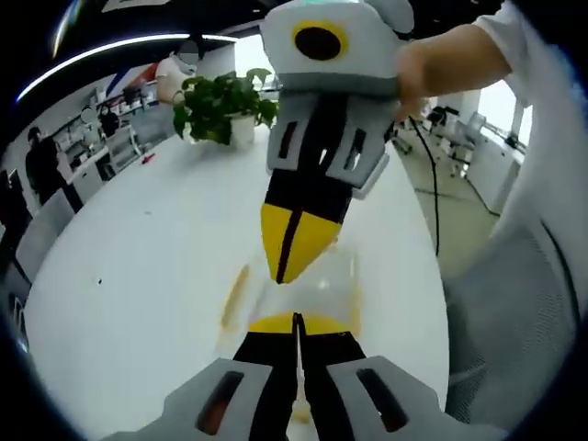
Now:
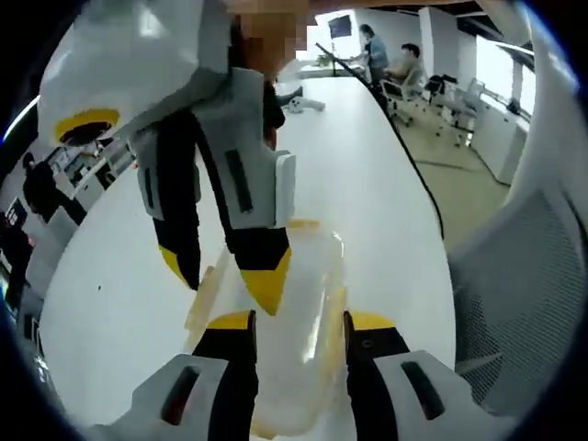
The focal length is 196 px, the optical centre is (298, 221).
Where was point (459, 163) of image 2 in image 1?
[453, 193]
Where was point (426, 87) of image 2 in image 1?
[428, 118]
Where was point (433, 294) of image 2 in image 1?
[430, 308]
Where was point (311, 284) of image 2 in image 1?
[328, 295]
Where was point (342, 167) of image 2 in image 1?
hidden
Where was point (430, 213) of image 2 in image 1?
[429, 240]
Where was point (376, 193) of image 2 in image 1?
[383, 219]
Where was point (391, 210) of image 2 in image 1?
[396, 236]
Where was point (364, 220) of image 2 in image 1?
[373, 243]
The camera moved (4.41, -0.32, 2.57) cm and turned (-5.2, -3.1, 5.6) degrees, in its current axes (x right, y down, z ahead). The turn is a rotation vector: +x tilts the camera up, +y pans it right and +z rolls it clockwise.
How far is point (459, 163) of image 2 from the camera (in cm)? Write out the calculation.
Same point in image 1: (453, 193)
Lens distortion: too large to triangulate
Estimated depth ≈ 158.9 cm
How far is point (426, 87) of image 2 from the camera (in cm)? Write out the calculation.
Same point in image 1: (428, 118)
Lens distortion: too large to triangulate
Estimated depth ≈ 249.2 cm
